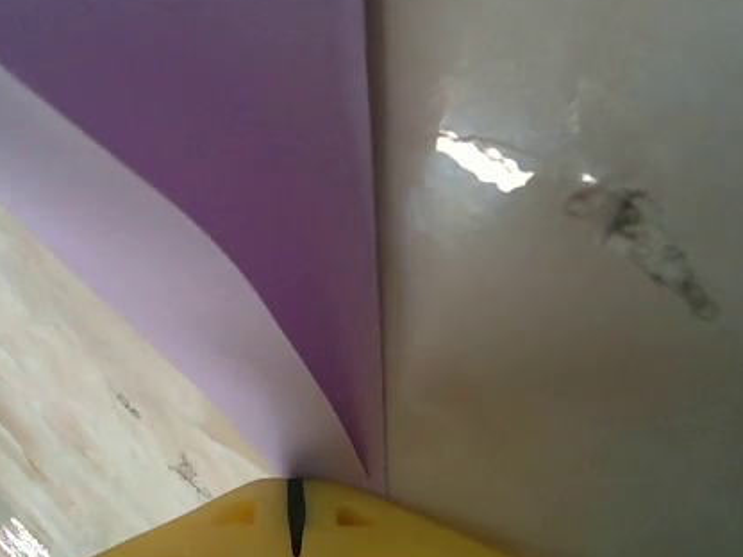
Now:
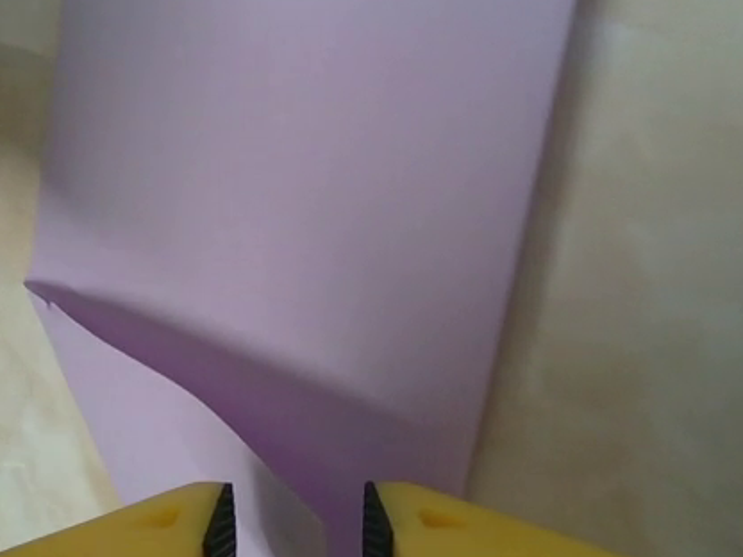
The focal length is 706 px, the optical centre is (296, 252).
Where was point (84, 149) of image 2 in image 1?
out of view
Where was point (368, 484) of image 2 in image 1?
on the gripper
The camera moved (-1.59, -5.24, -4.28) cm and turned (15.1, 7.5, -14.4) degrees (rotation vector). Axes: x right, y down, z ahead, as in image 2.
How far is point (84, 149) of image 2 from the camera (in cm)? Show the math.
Same point in image 1: out of view, so can't triangulate
Depth ~ 13.8 cm
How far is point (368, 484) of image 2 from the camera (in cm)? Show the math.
Same point in image 1: it moves with the camera, so can't triangulate
Depth ~ 8.9 cm
